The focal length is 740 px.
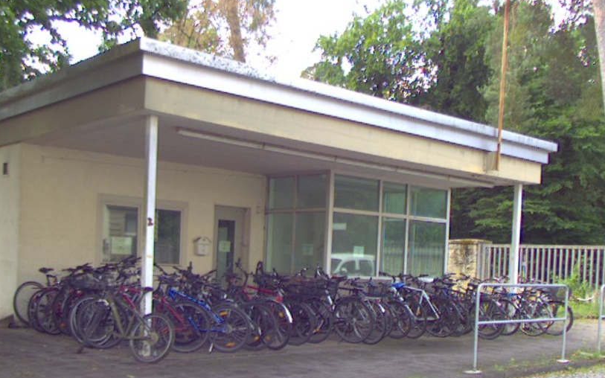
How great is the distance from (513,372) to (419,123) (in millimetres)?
4382

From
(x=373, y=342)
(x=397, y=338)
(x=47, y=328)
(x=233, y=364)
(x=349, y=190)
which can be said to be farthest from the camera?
(x=349, y=190)

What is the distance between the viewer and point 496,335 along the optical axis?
1396 cm

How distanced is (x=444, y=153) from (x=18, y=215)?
7392 mm

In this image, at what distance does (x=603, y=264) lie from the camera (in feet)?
75.3

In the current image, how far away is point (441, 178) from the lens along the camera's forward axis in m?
16.2

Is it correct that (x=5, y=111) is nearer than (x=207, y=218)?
Yes

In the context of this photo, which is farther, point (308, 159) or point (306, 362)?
point (308, 159)

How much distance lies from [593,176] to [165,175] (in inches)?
1713

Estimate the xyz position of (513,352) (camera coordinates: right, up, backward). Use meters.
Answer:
(3.27, -2.47, -11.74)

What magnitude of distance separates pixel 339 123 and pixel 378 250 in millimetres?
4439

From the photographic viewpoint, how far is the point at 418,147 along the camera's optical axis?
12935 millimetres

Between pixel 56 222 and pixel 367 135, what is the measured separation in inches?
214

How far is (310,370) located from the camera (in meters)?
8.91

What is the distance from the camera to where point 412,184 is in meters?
17.0

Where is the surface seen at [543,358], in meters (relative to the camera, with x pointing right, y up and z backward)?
(3.60, -2.46, -11.32)

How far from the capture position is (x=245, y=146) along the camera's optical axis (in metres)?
12.1

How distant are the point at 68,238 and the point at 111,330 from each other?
3919 millimetres

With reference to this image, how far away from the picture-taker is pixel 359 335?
12.2 metres

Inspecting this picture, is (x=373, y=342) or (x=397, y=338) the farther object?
(x=397, y=338)

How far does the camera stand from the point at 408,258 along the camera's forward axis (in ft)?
52.3

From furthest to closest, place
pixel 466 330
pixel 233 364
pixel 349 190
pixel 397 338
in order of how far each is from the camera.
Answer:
pixel 349 190 > pixel 466 330 > pixel 397 338 > pixel 233 364

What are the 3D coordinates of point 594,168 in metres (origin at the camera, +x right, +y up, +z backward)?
(17.95, 1.05, -48.47)
